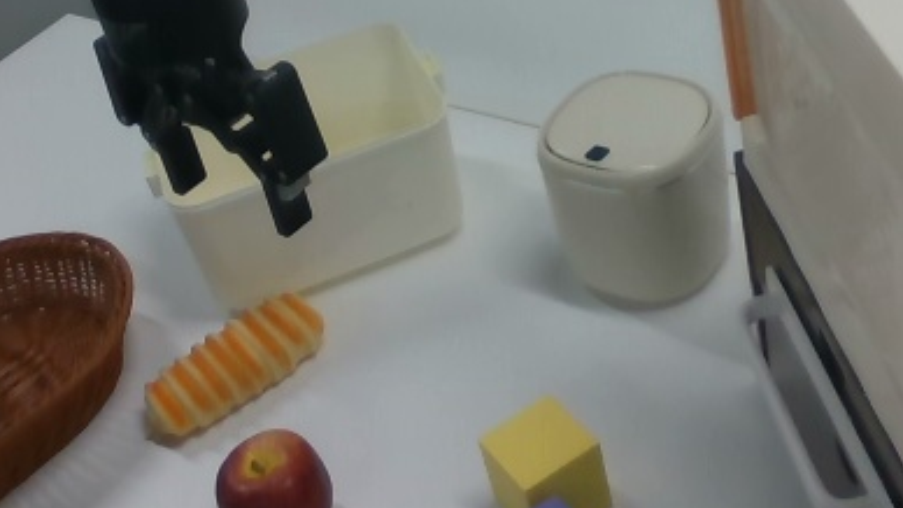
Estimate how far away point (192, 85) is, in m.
0.74
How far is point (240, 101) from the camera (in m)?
0.75
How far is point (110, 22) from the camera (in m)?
0.71
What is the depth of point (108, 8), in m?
0.70
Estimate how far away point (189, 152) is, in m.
0.82
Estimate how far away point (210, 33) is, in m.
0.71
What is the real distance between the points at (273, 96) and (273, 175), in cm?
5.1
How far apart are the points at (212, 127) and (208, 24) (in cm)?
6.0
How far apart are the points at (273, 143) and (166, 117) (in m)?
0.10
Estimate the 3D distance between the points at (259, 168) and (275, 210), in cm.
2.9
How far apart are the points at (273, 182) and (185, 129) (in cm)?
10.2
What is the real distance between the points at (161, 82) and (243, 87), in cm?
5.6
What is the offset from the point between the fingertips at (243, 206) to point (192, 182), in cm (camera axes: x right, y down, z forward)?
-3.3, -1.1, 2.6
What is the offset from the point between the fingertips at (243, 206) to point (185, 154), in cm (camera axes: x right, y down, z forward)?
-3.6, -2.8, 1.8
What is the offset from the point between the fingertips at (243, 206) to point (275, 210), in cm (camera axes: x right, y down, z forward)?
2.3, -0.2, -4.7
